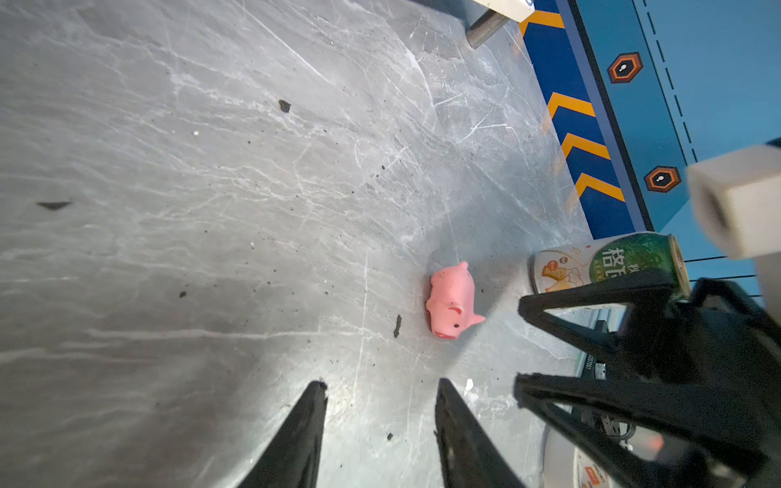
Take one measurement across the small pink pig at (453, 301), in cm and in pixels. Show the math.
Real size ≈ 3.3 cm
Opposite edges: (428, 310), (473, 295)
Apparent size = sqrt((473 - 428)^2 + (310 - 295)^2) = 47 px
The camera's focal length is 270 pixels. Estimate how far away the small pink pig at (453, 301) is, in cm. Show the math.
Distance = focal length * real size / apparent size = 270 * 3.3 / 47 = 19.0 cm
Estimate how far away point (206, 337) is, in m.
0.111
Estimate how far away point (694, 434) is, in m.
0.098
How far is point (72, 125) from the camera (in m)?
0.098
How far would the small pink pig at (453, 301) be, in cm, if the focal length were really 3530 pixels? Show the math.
Distance = focal length * real size / apparent size = 3530 * 3.3 / 47 = 247.9 cm
